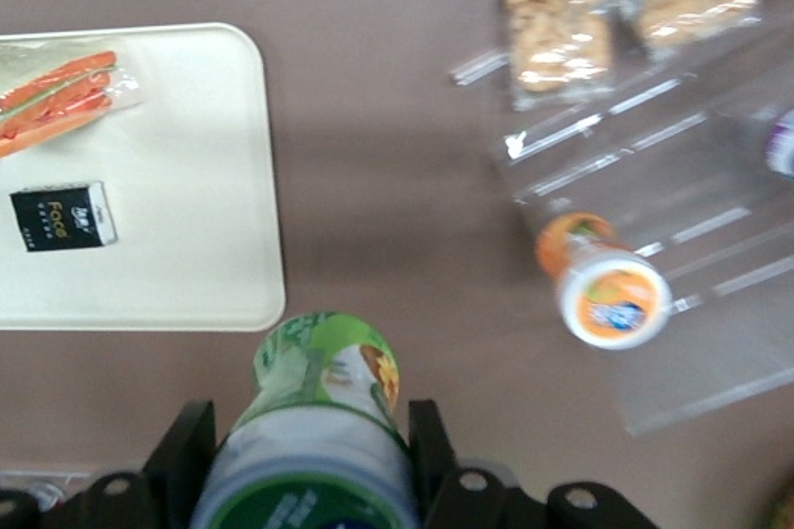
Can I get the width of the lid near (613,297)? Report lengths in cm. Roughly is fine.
6 cm
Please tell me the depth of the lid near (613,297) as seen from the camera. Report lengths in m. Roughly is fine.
0.32 m
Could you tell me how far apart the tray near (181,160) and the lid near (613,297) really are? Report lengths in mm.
347 mm
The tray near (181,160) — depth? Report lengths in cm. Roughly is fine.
49 cm
